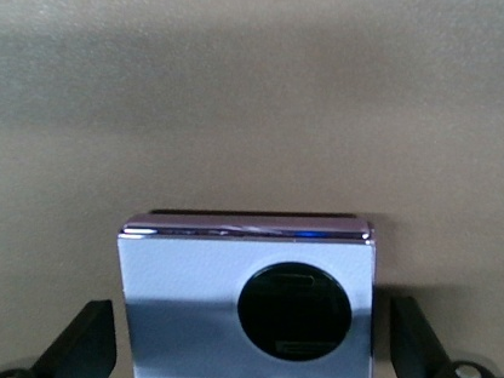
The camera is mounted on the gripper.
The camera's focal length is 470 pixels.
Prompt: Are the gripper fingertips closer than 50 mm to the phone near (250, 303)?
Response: yep

